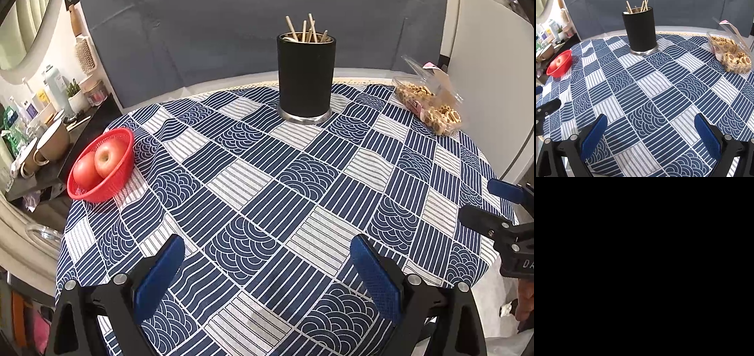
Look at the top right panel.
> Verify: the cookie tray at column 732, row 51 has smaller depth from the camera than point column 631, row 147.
No
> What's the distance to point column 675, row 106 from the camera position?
From where the picture was taken, point column 675, row 106 is about 0.247 meters away.
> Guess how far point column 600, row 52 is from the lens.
The distance from the camera to point column 600, row 52 comes out to 0.460 meters.
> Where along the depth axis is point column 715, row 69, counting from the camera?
Relative to the camera, point column 715, row 69 sits at a depth of 0.291 meters.
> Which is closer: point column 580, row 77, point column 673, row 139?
Of point column 580, row 77 and point column 673, row 139, the shallower in depth is point column 673, row 139.
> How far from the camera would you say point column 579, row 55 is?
Point column 579, row 55 is at a depth of 0.484 meters.
